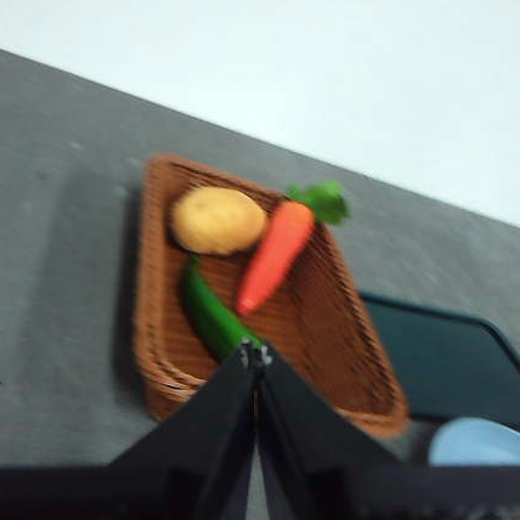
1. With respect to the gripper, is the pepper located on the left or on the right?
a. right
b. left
b. left
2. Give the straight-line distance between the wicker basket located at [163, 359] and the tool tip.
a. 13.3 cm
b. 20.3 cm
b. 20.3 cm
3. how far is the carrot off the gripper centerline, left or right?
1.6 cm to the right
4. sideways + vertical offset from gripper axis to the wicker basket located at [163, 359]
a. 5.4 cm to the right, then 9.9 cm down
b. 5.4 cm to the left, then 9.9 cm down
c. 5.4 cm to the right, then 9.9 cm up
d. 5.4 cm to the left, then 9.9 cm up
b. 5.4 cm to the left, then 9.9 cm down
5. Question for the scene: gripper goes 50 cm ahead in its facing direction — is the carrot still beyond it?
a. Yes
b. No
b. No
